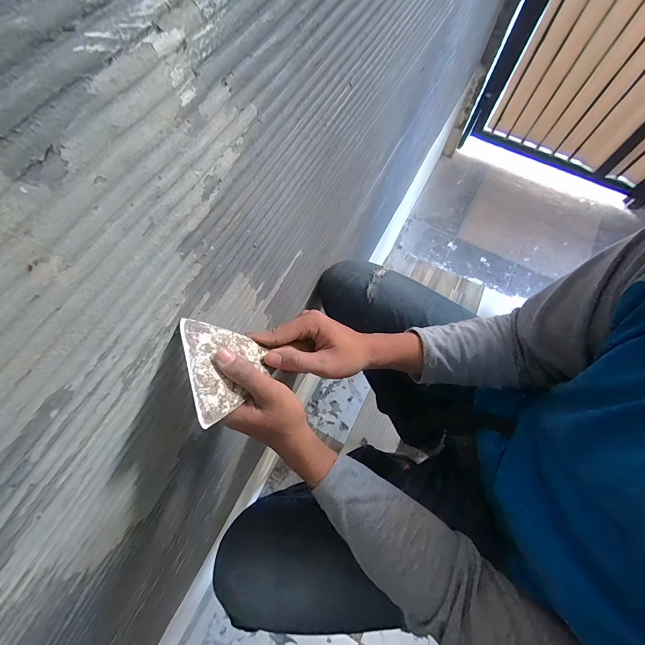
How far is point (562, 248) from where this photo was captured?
64.60 inches

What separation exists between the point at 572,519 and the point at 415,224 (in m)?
1.692

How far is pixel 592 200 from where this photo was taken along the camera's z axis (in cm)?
180.0

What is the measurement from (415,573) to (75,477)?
0.300 meters

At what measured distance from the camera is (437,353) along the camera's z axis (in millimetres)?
355

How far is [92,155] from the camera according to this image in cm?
14.1

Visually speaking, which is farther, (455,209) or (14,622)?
(455,209)

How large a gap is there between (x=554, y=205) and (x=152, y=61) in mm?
2235

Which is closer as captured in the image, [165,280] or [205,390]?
[165,280]

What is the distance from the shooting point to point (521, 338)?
0.348 metres

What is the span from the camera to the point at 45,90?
0.117 m

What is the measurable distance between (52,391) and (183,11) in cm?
21.2

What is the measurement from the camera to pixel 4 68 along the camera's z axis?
10.5 centimetres

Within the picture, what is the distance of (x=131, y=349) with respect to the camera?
0.218 m

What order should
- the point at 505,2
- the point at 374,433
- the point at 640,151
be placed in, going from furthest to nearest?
the point at 640,151
the point at 505,2
the point at 374,433

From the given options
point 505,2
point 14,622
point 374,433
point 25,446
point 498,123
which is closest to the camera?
point 25,446

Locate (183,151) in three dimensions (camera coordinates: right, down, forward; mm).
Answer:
(-84, -103, 185)

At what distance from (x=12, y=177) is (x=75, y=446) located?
17.2 cm

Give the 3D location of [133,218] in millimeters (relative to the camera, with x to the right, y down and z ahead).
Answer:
(-108, -60, 176)

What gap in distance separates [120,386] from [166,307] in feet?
0.217

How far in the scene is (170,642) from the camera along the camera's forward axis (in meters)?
1.000

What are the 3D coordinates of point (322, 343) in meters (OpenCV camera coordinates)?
(0.000, 0.022, 0.318)

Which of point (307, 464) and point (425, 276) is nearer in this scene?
point (307, 464)
